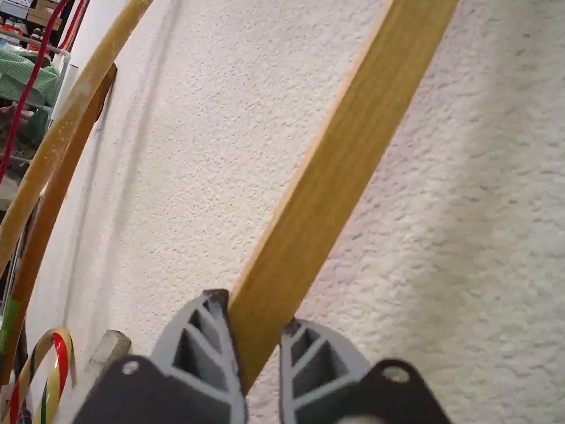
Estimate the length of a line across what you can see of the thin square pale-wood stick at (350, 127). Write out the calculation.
True size ≈ 2.1 cm
Opposite edges: (328, 115), (387, 146)
Apparent size = √((387 - 328)² + (146 - 115)²) = 67 px
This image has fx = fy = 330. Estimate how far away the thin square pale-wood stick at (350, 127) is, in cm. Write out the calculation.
Depth = focal length · true size / apparent size = 330 · 2.1 / 67 = 10.3 cm
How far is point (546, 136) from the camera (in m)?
0.09
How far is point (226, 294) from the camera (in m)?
0.12
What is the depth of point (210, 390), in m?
0.07
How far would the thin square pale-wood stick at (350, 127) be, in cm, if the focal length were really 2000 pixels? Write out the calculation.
Depth = focal length · true size / apparent size = 2000 · 2.1 / 67 = 62.7 cm
